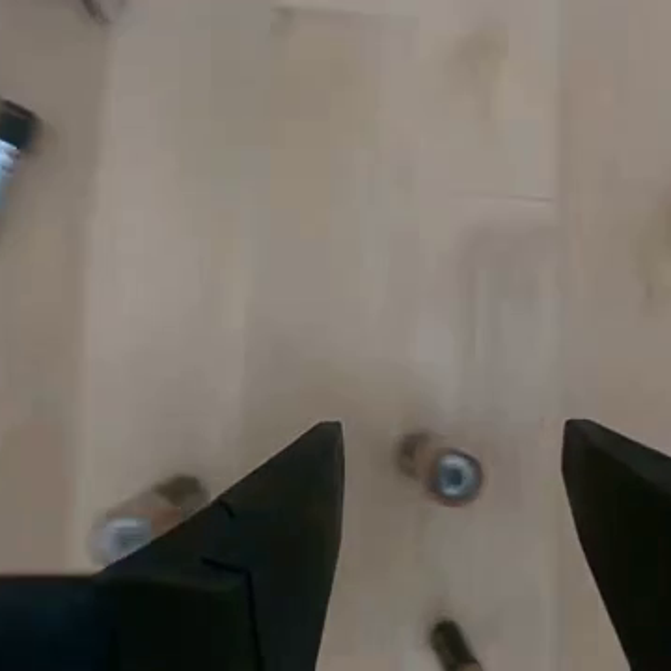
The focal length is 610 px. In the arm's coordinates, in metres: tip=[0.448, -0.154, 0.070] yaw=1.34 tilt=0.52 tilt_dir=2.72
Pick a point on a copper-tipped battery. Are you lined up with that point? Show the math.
Copper-tipped battery: at (433, 463)
Spot straight below the gripper: (401, 437)
Gap right in the picture ≈ 0.010 m
Gap up in the picture ≈ -0.007 m
Picture right, in the arm's axes = (cos(yaw), sin(yaw)) = (cos(1.34), sin(1.34)) = (0.229, 0.973)
Picture up, in the arm's axes = (-sin(yaw), cos(yaw)) = (-0.973, 0.229)
Move = gap right × picture right + gap up × picture up = 0.010 × (0.229, 0.973) + (-0.007) × (-0.973, 0.229) = (0.009, 0.008) m
Target = tip + move = (0.448, -0.154) + (0.009, 0.008) = (0.457, -0.146) m
Distance to move = √(0.009² + 0.008²) = 0.012 m
Lined up (within 0.02 m)? 0.012 < 0.02, so yes
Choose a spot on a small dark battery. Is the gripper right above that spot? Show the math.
Small dark battery: at (450, 643)
Spot straight below the gripper: (401, 437)
Gap right in the picture ≈ 0.015 m
Gap up in the picture ≈ -0.059 m
Picture right, in the arm's axes = (cos(yaw), sin(yaw)) = (cos(1.34), sin(1.34)) = (0.229, 0.973)
Picture up, in the arm's axes = (-sin(yaw), cos(yaw)) = (-0.973, 0.229)
Move = gap right × picture right + gap up × picture up = 0.015 × (0.229, 0.973) + (-0.059) × (-0.973, 0.229) = (0.061, 0.001) m
Target = tip + move = (0.448, -0.154) + (0.061, 0.001) = (0.509, -0.153) m
Distance to move = √(0.061² + 0.001²) = 0.061 m
Lined up (within 0.02 m)? 0.061 ≥ 0.02, so no
